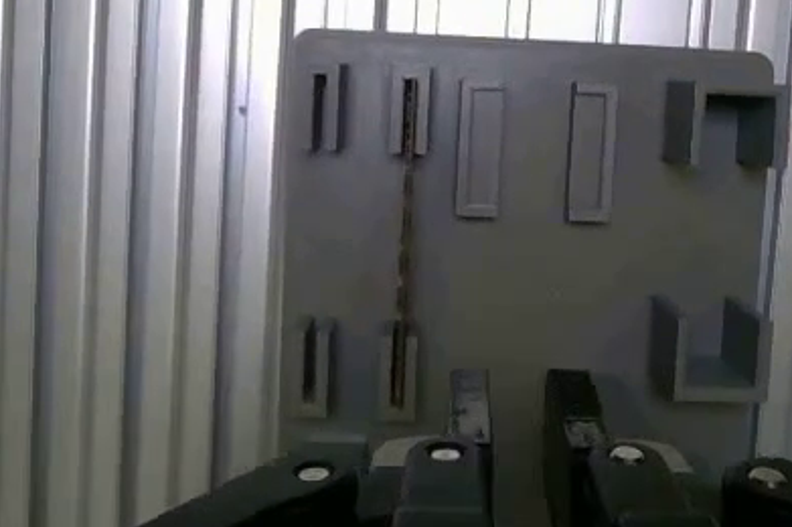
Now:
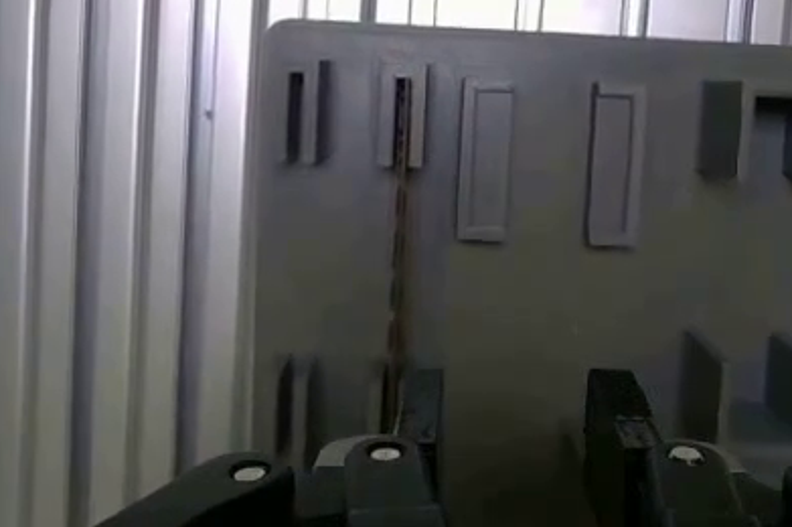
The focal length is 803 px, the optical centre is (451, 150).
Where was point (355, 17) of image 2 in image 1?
[369, 26]
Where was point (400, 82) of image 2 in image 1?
[407, 82]
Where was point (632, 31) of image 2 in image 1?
[607, 38]
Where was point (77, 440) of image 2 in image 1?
[129, 391]
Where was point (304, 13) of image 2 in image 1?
[325, 23]
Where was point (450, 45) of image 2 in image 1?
[450, 51]
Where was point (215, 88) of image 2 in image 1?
[249, 87]
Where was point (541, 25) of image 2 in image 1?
[528, 33]
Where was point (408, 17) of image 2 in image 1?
[414, 26]
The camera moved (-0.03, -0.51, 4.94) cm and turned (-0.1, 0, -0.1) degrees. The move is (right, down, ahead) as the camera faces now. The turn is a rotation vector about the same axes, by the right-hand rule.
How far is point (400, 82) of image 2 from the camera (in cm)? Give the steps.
Match in image 1: (407, 82)
Lens distortion: small
Corrected for the turn = (407, 82) rotated by (0.1, 0, 0.1) degrees = (407, 81)
Shift in x = 407 - 400 = 7 px, too small to triangulate
Depth ≈ 26.6 cm
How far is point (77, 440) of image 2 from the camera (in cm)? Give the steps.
Match in image 1: (129, 391)
Lens distortion: small
Corrected for the turn = (129, 391) rotated by (0.1, 0, 0.1) degrees = (129, 389)
Shift in x = 129 - 77 = 52 px
Pixels from centre = 129 - 451 = -322 px
Depth = (focal length · move right - pixels from centre · move ahead) / shift = (803 · (-0.03) - (-322) · 4.94) / 52 = (-24.09 - (-1590.68)) / 52 = 1566.59 / 52 = 30.1 cm
